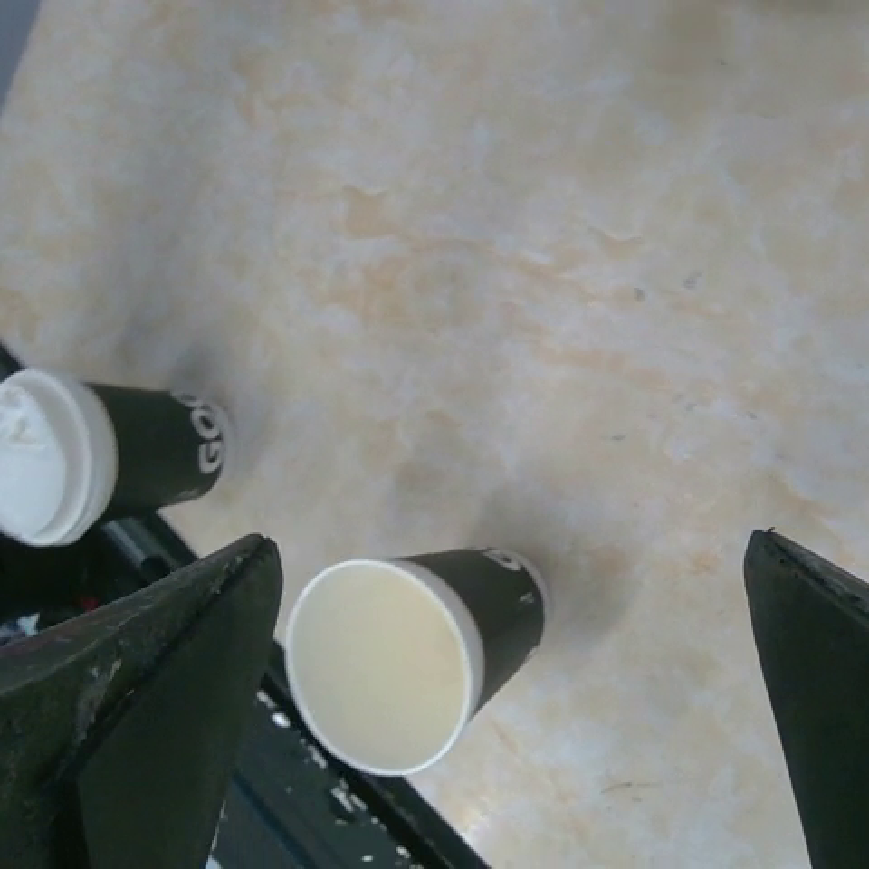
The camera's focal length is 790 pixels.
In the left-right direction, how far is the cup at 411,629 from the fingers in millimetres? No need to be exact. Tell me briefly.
43 mm left to line up with the cup at 411,629.
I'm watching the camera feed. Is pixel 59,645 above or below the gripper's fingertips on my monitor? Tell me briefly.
In the shot, pixel 59,645 is below the gripper's fingertips.
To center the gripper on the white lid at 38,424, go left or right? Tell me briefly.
Hmm, left.
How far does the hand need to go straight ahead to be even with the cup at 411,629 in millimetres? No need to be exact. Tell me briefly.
That'd be 62 mm.
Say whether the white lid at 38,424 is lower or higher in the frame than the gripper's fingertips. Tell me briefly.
In the frame, the white lid at 38,424 appears higher than the gripper's fingertips.
